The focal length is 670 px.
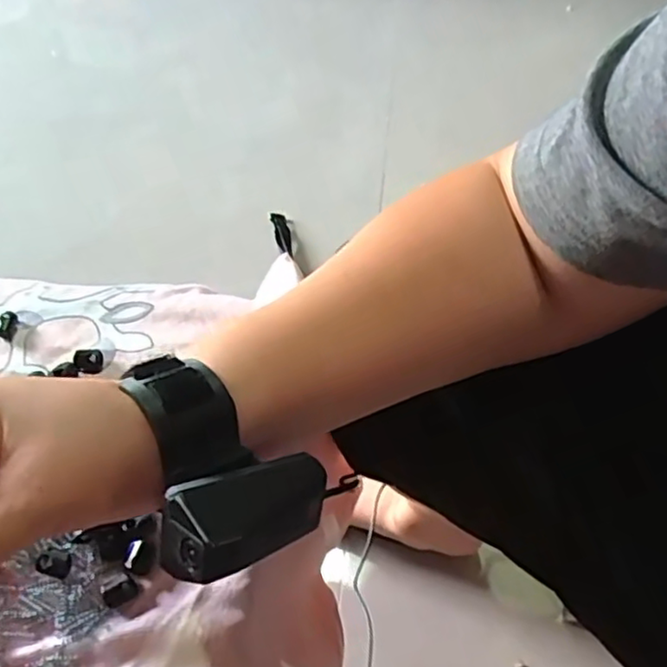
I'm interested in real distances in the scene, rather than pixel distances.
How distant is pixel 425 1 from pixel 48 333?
1.36 meters

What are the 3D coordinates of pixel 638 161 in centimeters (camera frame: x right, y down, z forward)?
(11.4, -6.4, 26.9)

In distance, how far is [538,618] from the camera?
2.438 feet

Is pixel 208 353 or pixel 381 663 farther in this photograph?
pixel 381 663

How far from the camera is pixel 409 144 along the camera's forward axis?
1.53 meters

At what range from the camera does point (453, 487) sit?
0.46 metres

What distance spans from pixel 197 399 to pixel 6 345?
7.38 inches

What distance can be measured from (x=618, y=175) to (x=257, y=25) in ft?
4.23

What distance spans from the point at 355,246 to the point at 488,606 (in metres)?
0.58

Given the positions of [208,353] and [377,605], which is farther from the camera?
[377,605]

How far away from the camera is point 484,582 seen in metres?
0.77

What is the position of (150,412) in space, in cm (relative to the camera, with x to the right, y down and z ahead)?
(-6.9, 3.0, 24.9)

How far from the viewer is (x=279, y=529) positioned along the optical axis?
9.65 inches

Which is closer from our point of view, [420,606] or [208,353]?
[208,353]

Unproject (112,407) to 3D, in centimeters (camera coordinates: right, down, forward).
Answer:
(-8.2, 2.8, 24.3)

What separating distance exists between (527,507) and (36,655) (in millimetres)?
311

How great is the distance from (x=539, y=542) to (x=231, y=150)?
1154mm

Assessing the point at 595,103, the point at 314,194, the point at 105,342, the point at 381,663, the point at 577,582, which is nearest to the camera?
the point at 595,103

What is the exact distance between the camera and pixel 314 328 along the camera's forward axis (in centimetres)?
28.9

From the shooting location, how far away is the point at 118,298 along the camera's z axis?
394 millimetres

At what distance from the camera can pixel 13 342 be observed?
1.246 feet

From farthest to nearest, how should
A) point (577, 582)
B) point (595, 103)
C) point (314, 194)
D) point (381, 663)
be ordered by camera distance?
1. point (314, 194)
2. point (381, 663)
3. point (577, 582)
4. point (595, 103)

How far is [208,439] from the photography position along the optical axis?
0.851ft
